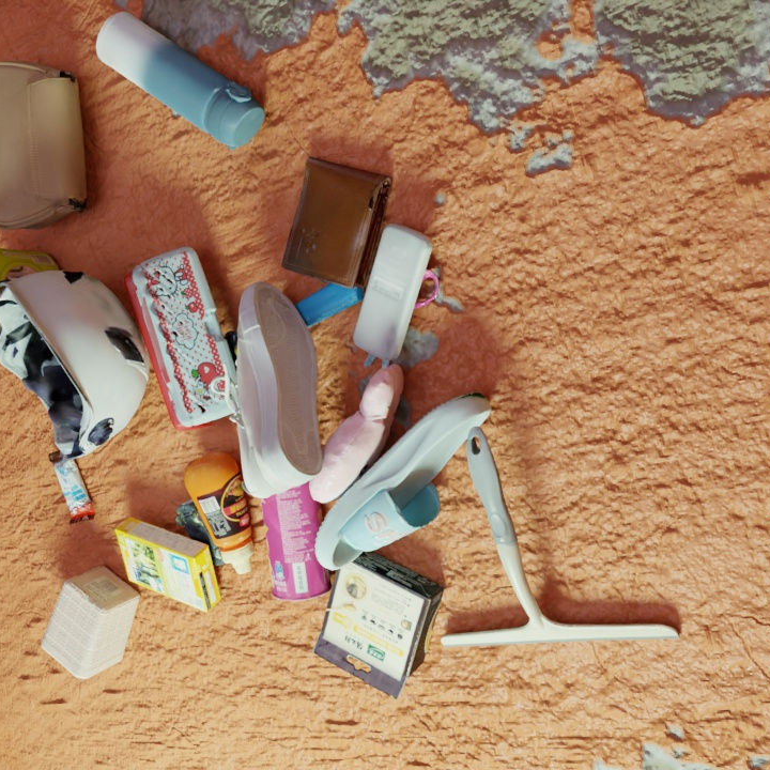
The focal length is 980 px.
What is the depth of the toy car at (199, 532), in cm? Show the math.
Endpoints: (184, 501), (217, 565)
Actual size ~ 8.8 cm
Apparent size = sqrt((217 - 184)**2 + (565 - 501)**2) = 72 px
Distance from the camera = focal length * actual size / apparent size = 980 * 8.8 / 72 = 119.8 cm
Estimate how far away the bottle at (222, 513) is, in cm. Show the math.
Endpoints: (205, 455), (245, 574)
Actual size ~ 15.0 cm
Apparent size = sqrt((245 - 205)**2 + (574 - 455)**2) = 126 px
Distance from the camera = focal length * actual size / apparent size = 980 * 15.0 / 126 = 116.7 cm
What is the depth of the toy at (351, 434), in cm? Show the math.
Endpoints: (403, 371), (314, 500)
Actual size ~ 16.2 cm
Apparent size = sqrt((403 - 314)**2 + (500 - 371)**2) = 157 px
Distance from the camera = focal length * actual size / apparent size = 980 * 16.2 / 157 = 101.1 cm
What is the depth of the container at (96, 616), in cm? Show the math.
Endpoints: (111, 571), (72, 675)
Actual size ~ 15.0 cm
Apparent size = sqrt((111 - 72)**2 + (675 - 571)**2) = 111 px
Distance from the camera = focal length * actual size / apparent size = 980 * 15.0 / 111 = 132.4 cm
